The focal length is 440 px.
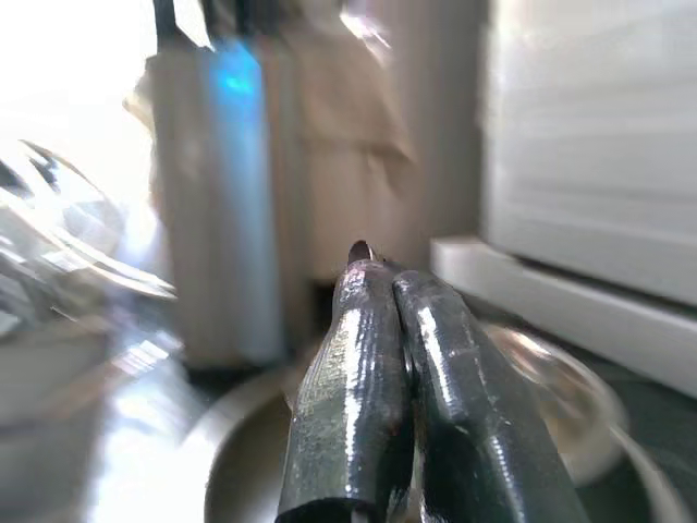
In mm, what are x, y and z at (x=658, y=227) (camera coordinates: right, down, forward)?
(248, -22, 345)

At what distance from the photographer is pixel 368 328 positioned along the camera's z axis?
0.224 feet

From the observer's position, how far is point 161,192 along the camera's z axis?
31.6 cm

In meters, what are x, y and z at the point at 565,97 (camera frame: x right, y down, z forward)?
(0.204, -0.148, 0.406)

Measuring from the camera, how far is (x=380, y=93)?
0.450 metres

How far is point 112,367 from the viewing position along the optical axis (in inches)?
14.61

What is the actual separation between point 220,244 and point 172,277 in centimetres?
5.0

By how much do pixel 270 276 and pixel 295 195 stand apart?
6.3 centimetres

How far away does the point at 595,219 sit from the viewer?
39.5cm

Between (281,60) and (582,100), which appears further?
(582,100)

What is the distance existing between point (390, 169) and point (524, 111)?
15.1 centimetres

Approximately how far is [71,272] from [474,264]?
437mm

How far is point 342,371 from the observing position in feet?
0.202

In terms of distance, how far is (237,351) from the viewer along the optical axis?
1.085 ft

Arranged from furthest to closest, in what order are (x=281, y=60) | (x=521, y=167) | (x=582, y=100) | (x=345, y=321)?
(x=521, y=167), (x=582, y=100), (x=281, y=60), (x=345, y=321)

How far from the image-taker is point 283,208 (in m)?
0.320

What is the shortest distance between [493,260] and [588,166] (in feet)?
0.522

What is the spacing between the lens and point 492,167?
20.01 inches

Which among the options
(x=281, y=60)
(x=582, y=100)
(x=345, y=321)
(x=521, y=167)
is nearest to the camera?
(x=345, y=321)

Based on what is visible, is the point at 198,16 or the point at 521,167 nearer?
the point at 198,16

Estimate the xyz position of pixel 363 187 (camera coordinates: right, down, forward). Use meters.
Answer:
(0.016, -0.072, 0.471)

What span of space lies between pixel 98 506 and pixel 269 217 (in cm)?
19.6

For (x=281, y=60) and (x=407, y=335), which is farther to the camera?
(x=281, y=60)
